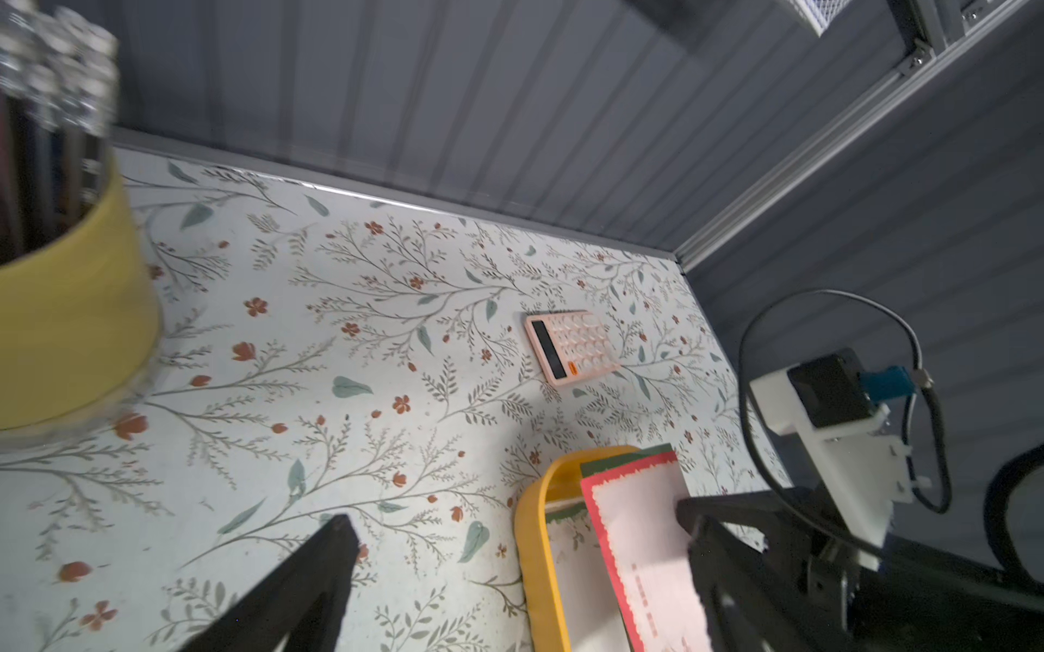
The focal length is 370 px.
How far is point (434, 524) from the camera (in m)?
0.29
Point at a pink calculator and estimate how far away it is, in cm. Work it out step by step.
Pixel: (567, 336)
Endpoints: (559, 313), (585, 379)
Size in the image = √((585 − 559)² + (379 − 313)²) = 71 px
Real size ≈ 8.5 cm
Distance = focal length × real size ÷ size in the image = 370 × 8.5 ÷ 71 = 44.3 cm
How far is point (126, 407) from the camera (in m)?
0.23
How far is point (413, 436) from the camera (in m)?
0.32
